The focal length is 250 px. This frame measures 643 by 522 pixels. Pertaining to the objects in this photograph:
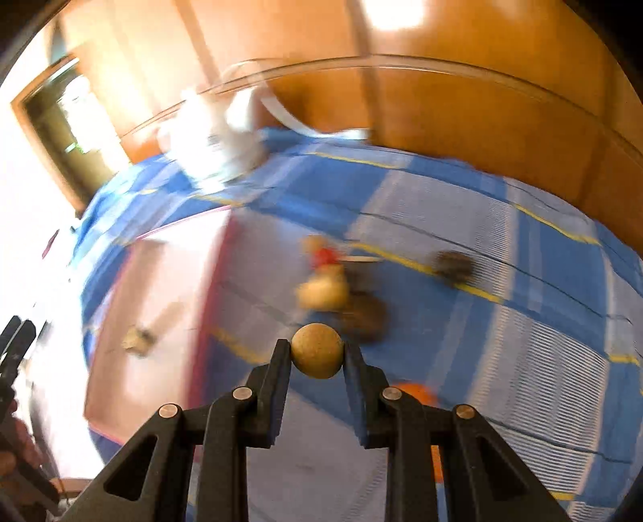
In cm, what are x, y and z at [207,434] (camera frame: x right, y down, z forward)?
(-3.1, 4.4, 5.6)

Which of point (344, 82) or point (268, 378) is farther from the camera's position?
point (344, 82)

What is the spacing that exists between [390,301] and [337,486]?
164mm

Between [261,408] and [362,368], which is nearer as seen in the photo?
[261,408]

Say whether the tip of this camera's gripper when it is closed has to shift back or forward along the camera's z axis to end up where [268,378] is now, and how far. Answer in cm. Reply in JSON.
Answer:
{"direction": "back", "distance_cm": 4.3}

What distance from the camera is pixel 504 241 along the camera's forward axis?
220mm

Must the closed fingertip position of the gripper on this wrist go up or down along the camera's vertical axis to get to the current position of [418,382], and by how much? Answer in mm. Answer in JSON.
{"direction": "down", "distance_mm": 43}

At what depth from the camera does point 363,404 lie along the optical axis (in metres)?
0.075

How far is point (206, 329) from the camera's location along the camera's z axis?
8.61 inches

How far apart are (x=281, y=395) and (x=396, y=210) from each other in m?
0.254

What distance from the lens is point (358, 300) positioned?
0.197 meters

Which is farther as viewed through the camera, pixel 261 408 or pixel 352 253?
pixel 352 253

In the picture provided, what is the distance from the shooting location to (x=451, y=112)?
0.266 m

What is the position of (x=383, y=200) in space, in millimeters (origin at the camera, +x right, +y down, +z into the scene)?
(84, -99, 289)

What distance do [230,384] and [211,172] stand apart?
33.9 centimetres

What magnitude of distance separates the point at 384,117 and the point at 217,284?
36.7 cm

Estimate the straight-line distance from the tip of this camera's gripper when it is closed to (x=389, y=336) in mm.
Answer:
92

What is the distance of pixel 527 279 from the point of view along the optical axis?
0.189 meters

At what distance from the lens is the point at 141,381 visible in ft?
0.684

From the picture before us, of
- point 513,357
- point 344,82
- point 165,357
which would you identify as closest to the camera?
point 513,357

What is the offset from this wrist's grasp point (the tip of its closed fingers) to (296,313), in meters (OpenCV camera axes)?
(-0.019, -0.006, 0.098)

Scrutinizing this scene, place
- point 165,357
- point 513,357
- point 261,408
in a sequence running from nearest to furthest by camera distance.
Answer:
1. point 261,408
2. point 513,357
3. point 165,357

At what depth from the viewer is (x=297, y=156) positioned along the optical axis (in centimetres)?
39.9

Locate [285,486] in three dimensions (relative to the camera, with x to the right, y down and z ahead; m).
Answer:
(-0.023, 0.157, 0.139)

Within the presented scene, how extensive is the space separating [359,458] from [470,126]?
43.4 cm

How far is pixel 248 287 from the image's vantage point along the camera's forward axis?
0.253m

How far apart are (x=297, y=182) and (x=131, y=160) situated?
1.394m
